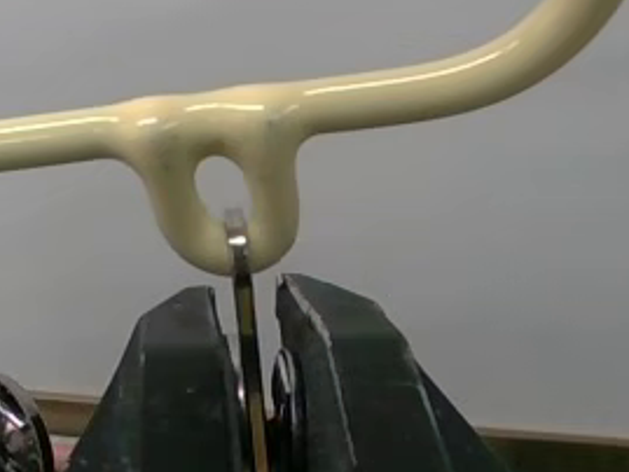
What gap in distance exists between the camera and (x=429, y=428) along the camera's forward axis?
74mm

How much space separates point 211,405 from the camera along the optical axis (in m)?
0.07

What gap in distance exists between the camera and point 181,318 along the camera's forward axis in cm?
8.4

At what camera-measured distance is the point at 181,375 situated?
7.6cm

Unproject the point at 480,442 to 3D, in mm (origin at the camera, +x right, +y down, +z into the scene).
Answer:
(13, 16, 74)

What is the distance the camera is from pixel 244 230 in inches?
4.36

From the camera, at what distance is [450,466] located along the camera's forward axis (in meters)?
0.07

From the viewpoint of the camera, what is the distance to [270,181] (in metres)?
0.11

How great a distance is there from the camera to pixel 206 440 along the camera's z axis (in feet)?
0.23

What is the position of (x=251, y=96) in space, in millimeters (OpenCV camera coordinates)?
(-7, -16, 104)

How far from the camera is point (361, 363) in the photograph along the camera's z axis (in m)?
0.08
